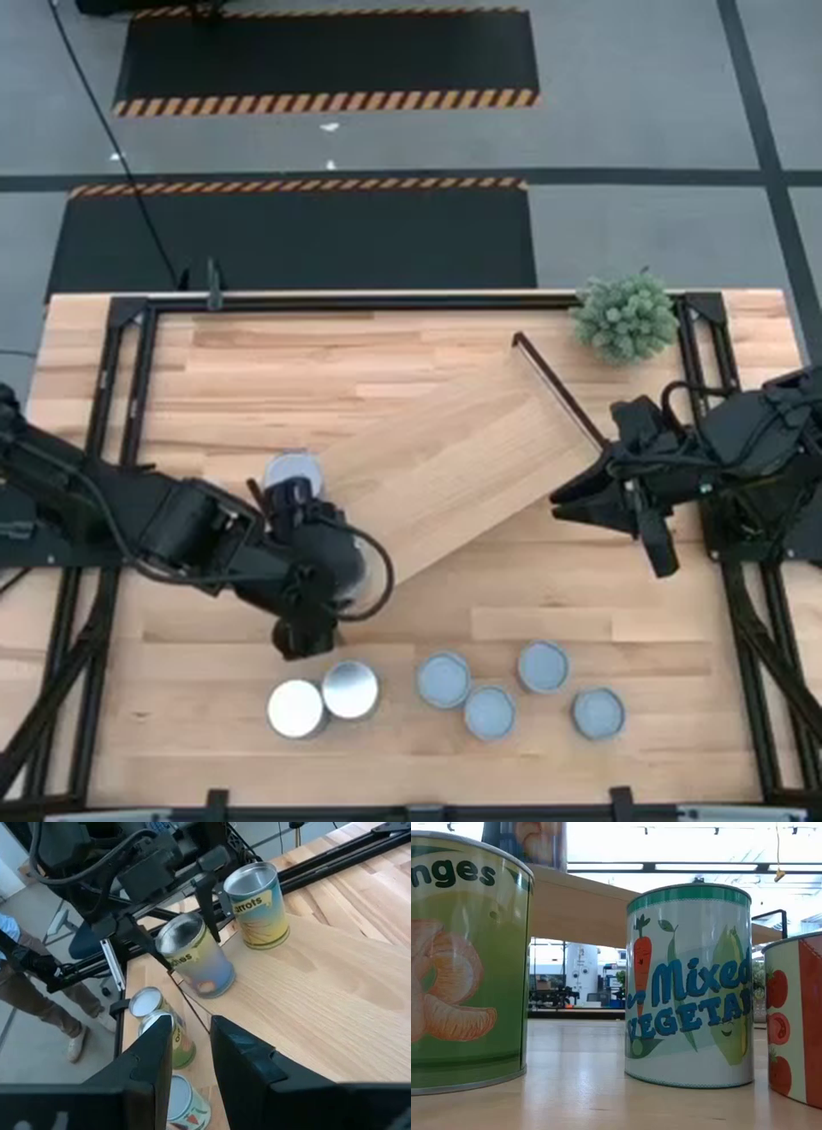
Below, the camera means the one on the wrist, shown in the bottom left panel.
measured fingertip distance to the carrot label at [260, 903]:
10.9 inches
